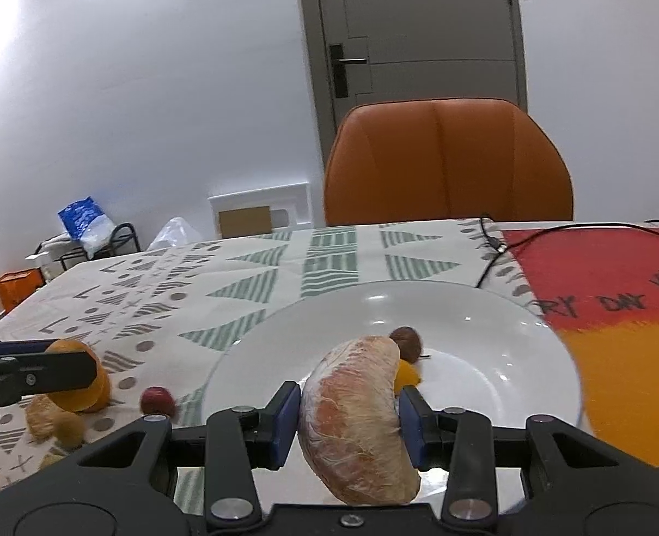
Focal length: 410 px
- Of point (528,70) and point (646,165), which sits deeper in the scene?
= point (528,70)
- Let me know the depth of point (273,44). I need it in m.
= 1.49
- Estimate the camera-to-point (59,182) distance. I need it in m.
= 1.82
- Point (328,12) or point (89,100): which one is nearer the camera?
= point (328,12)
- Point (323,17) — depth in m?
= 1.42
